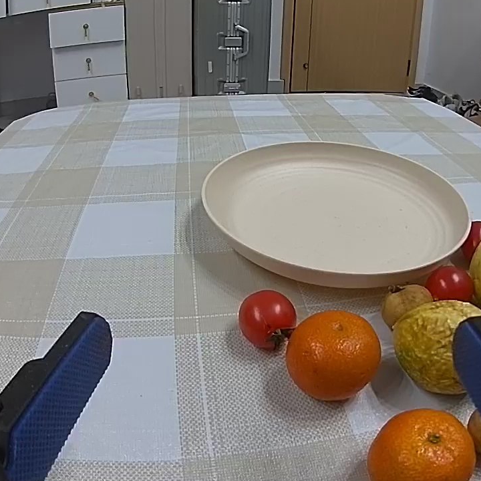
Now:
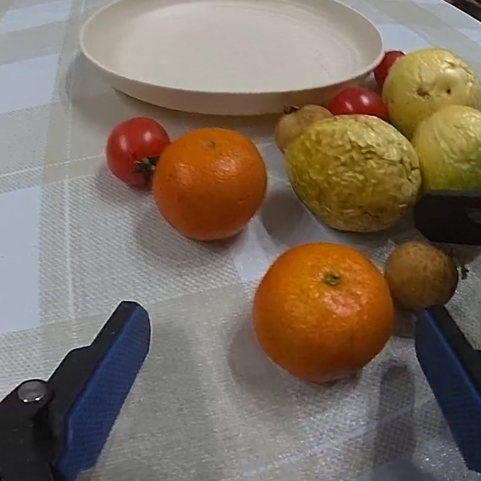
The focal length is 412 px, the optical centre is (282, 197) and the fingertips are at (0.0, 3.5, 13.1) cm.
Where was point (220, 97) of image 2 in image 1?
[336, 275]
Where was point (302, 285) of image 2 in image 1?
[412, 443]
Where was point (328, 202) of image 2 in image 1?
[428, 374]
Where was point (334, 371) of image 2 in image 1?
out of view
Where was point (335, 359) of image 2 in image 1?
out of view
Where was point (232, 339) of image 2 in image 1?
[346, 478]
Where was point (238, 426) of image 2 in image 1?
out of view
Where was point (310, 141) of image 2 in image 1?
[417, 326]
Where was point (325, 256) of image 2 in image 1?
[428, 421]
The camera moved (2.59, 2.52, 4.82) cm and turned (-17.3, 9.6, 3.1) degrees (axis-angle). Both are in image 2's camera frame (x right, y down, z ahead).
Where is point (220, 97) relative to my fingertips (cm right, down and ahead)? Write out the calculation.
Same point in image 1: (336, 275)
Lens distortion: too large to triangulate
Estimated depth ≈ 23.6 cm
Right of the camera ≈ -3.6 cm
Down from the camera ≈ -5.9 cm
Offset = (right, down, depth) − fingertips = (-3.6, -5.9, 23.6) − (0.0, 3.5, 13.1) = (-3.6, -9.4, 10.5) cm
Between the fingers? no
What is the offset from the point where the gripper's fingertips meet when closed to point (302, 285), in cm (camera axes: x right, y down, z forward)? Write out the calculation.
Same point in image 1: (412, 443)
Lens distortion: too large to triangulate
Estimated depth ≈ 13.1 cm
Right of the camera = (x − centre x) × depth / focal length = (302 − 282) × 13.1 / 412 = 0.6 cm
Down from the camera = (y − centre y) × depth / focal length = (285 − 197) × 13.1 / 412 = 2.8 cm
Offset = (right, down, depth) − fingertips = (0.6, 2.8, 13.1) − (0.0, 3.5, 13.1) = (0.6, -0.7, 0.0) cm
Between the fingers? yes
